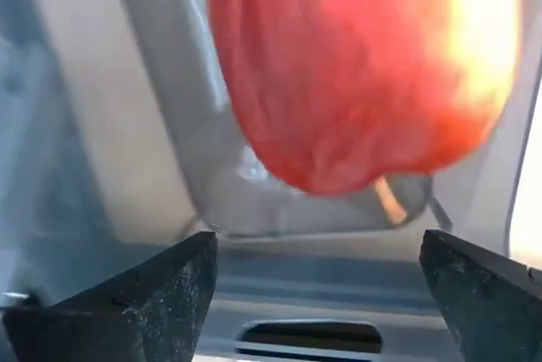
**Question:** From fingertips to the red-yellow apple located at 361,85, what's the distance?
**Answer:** It measures 52 mm.

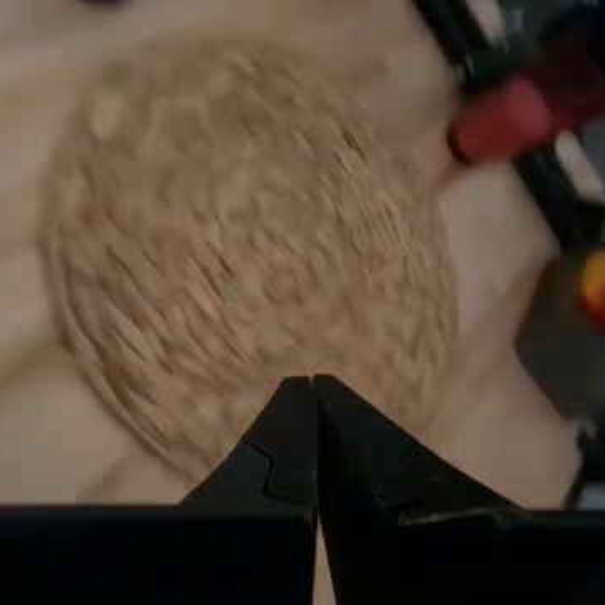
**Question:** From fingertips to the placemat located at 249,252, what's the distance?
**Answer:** It measures 297 mm.

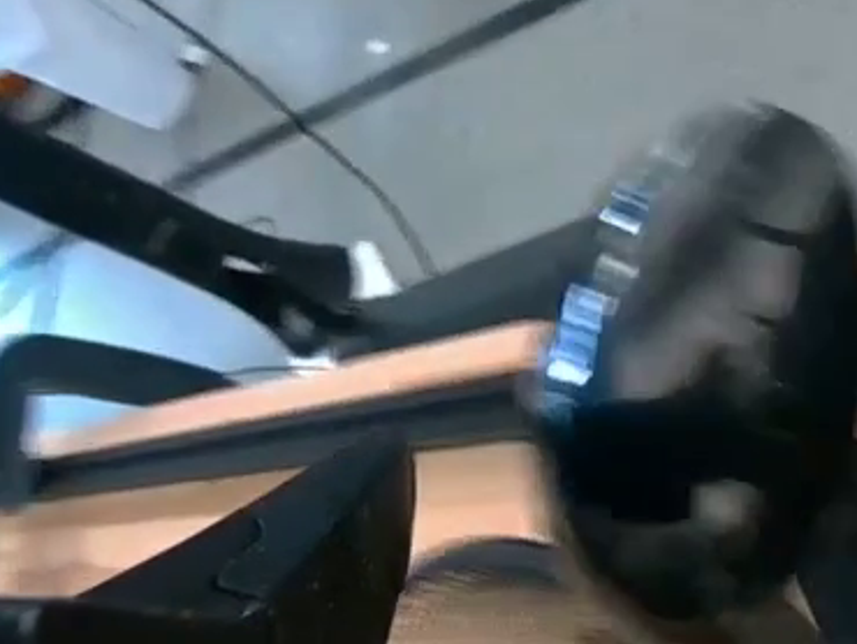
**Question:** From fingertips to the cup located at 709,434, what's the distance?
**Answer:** It measures 20 mm.

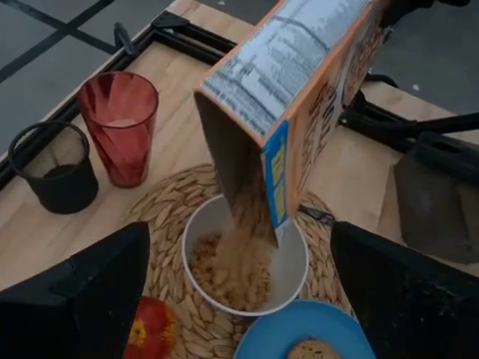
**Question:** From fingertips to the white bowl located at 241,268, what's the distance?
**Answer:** It measures 276 mm.

